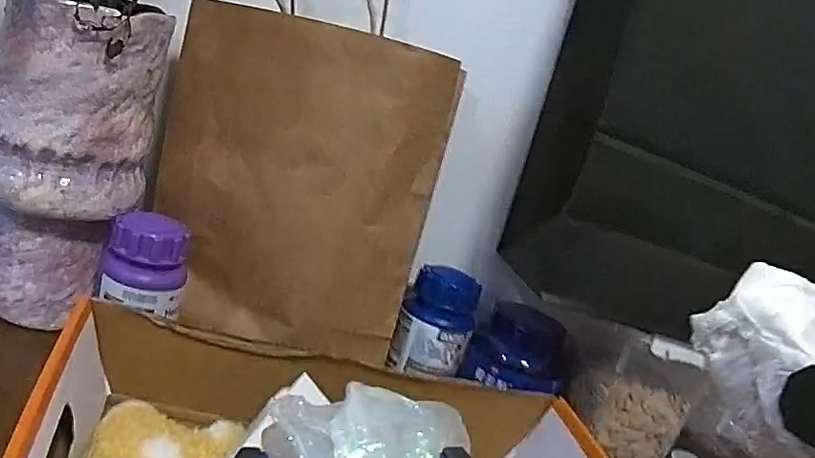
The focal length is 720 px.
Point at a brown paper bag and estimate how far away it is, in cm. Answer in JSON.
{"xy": [301, 187], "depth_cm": 51.3}
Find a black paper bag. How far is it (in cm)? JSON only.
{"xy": [713, 111], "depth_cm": 47.6}
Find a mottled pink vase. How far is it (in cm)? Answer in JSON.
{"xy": [72, 111], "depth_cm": 43.3}
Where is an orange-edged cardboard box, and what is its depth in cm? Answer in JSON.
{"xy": [24, 446], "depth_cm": 27.8}
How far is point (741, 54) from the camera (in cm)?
46.3
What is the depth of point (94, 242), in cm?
50.0
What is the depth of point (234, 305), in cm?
54.4
